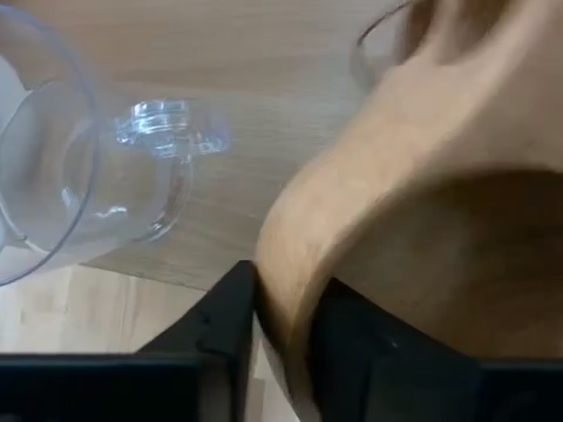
I need to know: is the brown wooden handled cup at (x=455, y=223) nearer the camera than the point at (x=364, y=182) is? Answer yes or no.
No.
I need to know: is the point at (x=475, y=305) nearer the camera than the point at (x=519, y=155) is? Answer yes or no.
No.
I need to know: is the point at (x=382, y=178) nearer the camera than the point at (x=109, y=315) is? Answer yes or no.
Yes.
I need to know: is the point at (x=337, y=401) nearer the camera than the point at (x=138, y=333) is? Answer yes or no.
Yes.
